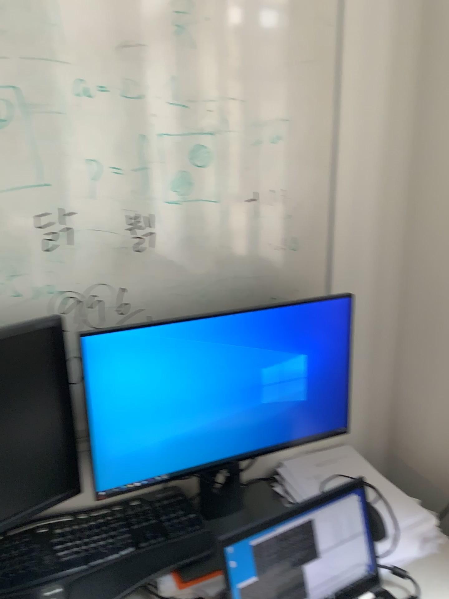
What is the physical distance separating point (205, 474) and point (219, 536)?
0.56 ft

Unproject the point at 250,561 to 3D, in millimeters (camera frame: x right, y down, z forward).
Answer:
(46, 467, 864)

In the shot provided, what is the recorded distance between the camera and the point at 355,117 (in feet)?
3.80

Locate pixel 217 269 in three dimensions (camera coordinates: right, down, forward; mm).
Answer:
(-13, -53, 1096)

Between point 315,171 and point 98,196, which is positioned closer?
point 98,196

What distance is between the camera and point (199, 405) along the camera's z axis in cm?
98

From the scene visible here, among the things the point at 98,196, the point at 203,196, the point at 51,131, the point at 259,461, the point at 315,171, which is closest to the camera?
the point at 51,131

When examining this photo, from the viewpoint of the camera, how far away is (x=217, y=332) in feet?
3.12

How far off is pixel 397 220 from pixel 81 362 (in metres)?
0.86

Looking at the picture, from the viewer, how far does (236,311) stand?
1.11m

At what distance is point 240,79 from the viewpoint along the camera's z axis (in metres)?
1.01

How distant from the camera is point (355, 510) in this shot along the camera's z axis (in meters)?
0.98

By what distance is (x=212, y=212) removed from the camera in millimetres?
1058

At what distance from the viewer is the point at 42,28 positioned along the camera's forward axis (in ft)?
2.79

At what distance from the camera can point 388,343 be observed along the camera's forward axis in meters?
1.38

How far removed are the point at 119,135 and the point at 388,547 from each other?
3.29 feet

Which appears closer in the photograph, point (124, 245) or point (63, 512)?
point (124, 245)

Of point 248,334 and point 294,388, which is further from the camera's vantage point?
point 294,388

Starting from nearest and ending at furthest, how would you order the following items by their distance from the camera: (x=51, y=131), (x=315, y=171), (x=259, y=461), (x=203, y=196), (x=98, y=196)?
(x=51, y=131)
(x=98, y=196)
(x=203, y=196)
(x=315, y=171)
(x=259, y=461)

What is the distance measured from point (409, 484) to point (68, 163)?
124 cm

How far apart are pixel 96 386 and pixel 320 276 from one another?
1.99 feet

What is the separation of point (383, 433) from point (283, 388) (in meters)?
0.58

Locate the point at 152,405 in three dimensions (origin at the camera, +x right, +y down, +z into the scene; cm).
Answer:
(-13, 21, 94)
